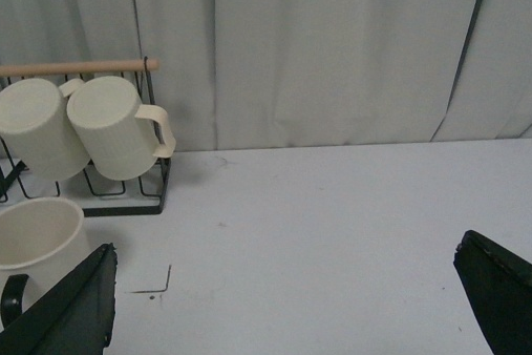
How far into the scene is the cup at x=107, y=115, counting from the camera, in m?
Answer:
0.425 m
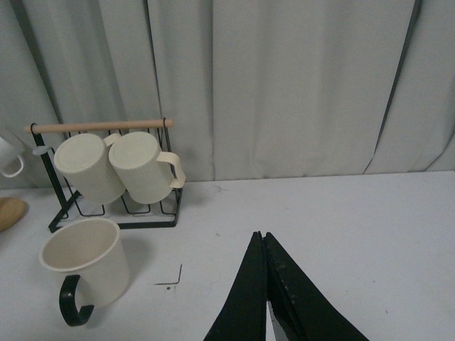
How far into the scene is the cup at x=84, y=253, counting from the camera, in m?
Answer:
0.401 m
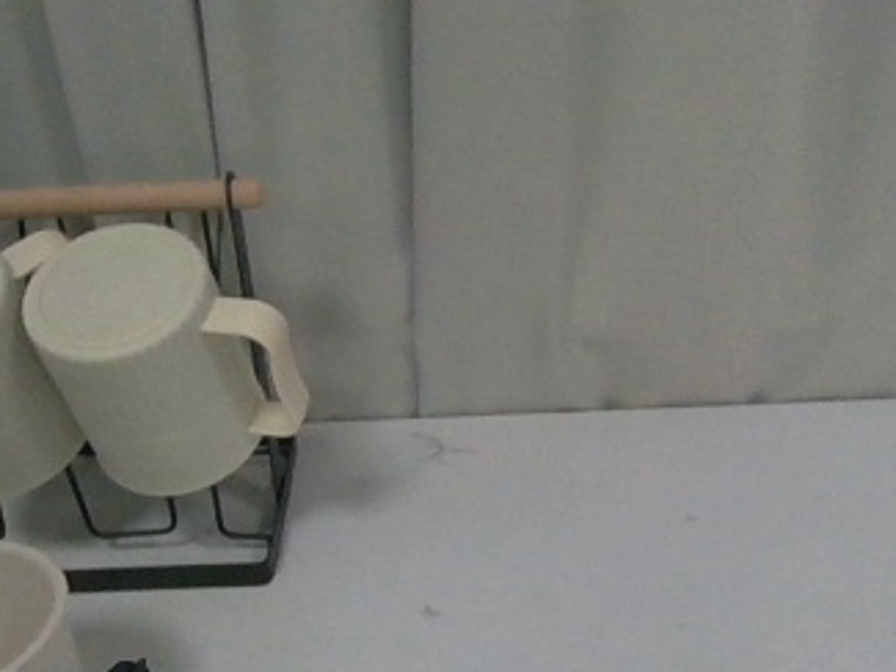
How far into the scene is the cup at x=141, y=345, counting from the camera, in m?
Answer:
0.422 m
